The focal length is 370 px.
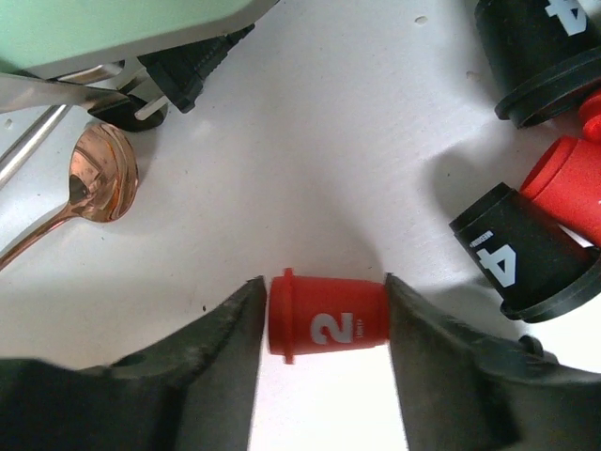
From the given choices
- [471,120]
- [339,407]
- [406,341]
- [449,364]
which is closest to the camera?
[449,364]

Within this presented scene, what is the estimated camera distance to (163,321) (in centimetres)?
17.3

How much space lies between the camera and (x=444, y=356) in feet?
0.251

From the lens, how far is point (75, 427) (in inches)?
1.53

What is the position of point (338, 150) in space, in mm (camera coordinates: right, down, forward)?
(15, -30, 146)

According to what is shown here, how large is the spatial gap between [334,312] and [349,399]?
0.060 meters

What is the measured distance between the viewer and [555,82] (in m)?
0.103

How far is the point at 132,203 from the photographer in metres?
0.168

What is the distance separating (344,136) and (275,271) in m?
0.063

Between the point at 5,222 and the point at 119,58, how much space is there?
0.415 feet

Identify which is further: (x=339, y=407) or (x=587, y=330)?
(x=339, y=407)

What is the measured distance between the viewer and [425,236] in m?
0.144

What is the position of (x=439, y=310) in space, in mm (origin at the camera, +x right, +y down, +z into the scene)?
(38, 23, 102)

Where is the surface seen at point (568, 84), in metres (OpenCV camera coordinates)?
(0.075, -0.040, 0.102)

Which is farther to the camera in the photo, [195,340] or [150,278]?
[150,278]

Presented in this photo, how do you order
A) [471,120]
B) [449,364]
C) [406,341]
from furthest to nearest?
[471,120]
[406,341]
[449,364]

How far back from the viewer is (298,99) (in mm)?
147

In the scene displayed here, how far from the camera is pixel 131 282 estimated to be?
0.570 feet

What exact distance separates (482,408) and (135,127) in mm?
154

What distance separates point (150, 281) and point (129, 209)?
0.115ft

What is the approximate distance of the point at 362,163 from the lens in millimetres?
145

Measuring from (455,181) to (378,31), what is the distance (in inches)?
2.51
